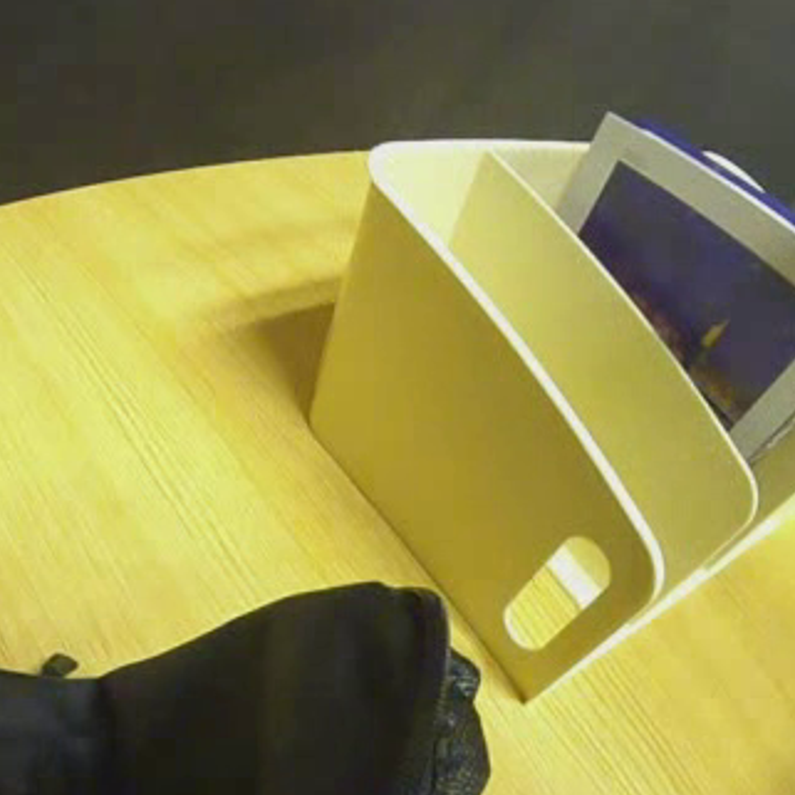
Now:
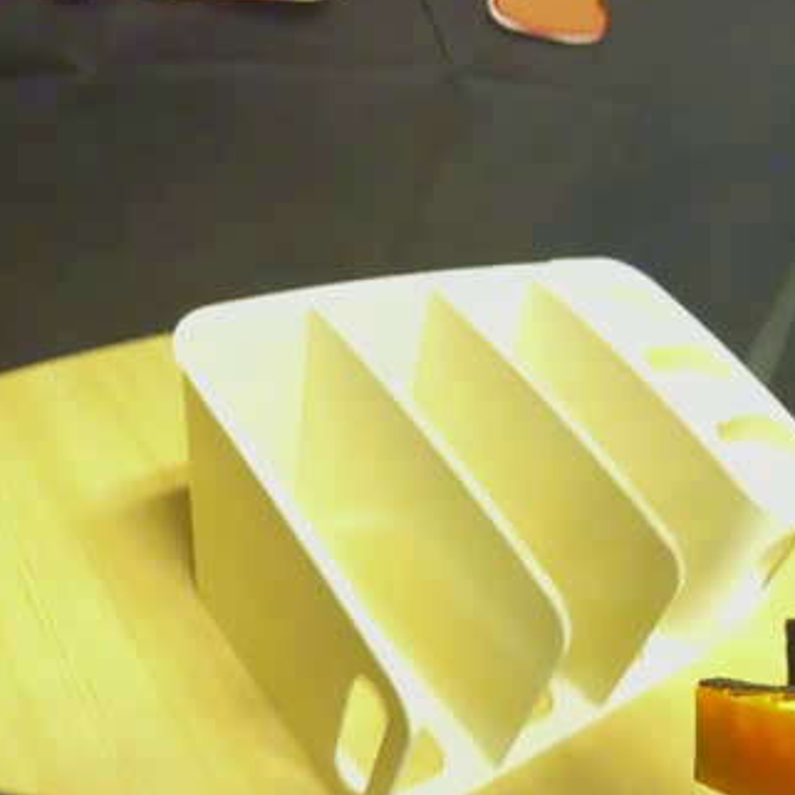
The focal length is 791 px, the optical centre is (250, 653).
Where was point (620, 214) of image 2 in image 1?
[670, 109]
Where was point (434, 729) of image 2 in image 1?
[562, 587]
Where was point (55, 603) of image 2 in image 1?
[157, 442]
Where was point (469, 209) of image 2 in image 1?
[536, 80]
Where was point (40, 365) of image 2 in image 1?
[82, 190]
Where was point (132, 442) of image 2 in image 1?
[203, 266]
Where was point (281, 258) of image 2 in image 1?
[346, 103]
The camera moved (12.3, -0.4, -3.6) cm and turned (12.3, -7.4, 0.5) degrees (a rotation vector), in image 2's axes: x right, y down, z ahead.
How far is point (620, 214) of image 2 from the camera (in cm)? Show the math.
In image 1: (670, 109)
Lens distortion: too large to triangulate
Depth by eye ≈ 66.3 cm
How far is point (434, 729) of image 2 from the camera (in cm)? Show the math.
In image 1: (562, 587)
Lens distortion: too large to triangulate
Depth by eye ≈ 42.4 cm
